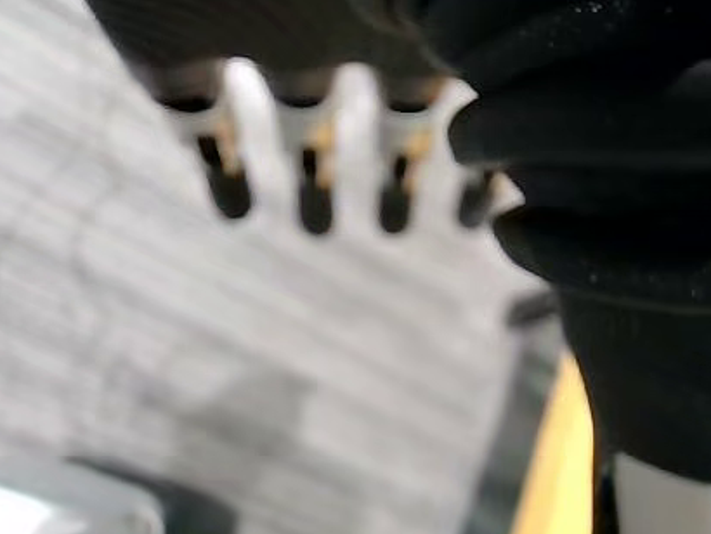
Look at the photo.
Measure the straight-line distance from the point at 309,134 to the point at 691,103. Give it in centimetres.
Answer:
Somewhere around 10.8 centimetres.
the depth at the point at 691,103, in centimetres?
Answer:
Depth: 5.3 centimetres.
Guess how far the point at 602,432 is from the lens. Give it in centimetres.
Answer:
Depth: 7.9 centimetres.
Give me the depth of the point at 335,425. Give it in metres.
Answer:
About 0.598 metres.
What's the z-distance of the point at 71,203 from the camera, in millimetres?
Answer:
That's 559 millimetres.
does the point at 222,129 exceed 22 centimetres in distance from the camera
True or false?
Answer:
False
